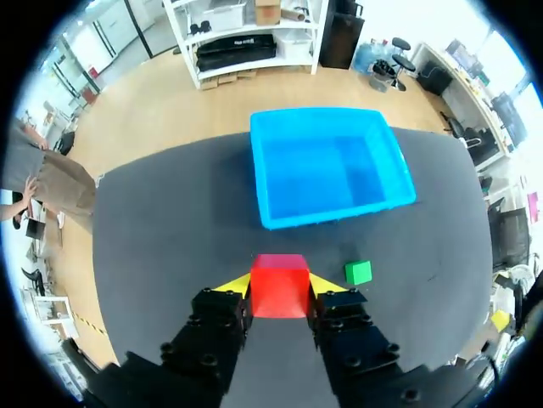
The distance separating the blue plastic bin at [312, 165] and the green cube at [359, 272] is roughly 18.4 centimeters.
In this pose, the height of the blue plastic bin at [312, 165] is 7.3 centimeters.
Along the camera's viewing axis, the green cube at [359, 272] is 22.4 centimeters out.
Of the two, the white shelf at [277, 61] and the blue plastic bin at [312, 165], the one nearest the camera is the blue plastic bin.
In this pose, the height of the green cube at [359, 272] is 2.8 centimeters.
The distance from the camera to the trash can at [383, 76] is 115.4 centimeters.
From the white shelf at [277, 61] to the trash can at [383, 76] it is 102.5 centimeters.
